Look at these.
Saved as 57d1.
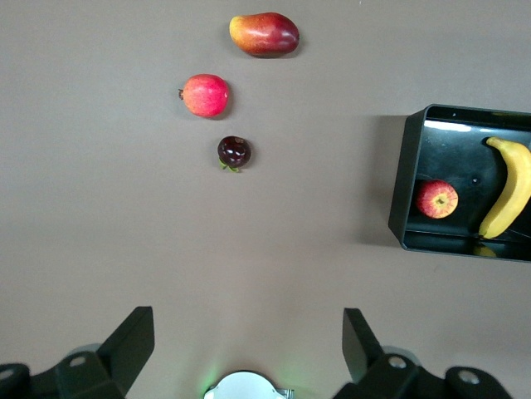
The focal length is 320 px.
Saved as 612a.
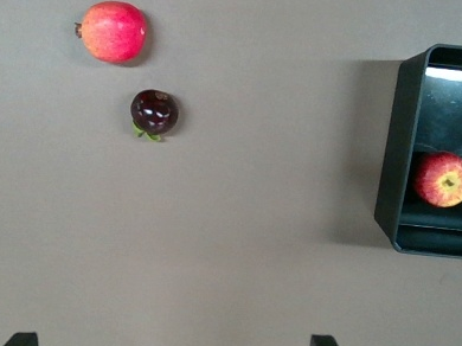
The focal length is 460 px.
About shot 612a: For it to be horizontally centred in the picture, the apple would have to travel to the left.
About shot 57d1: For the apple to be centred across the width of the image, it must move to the left.
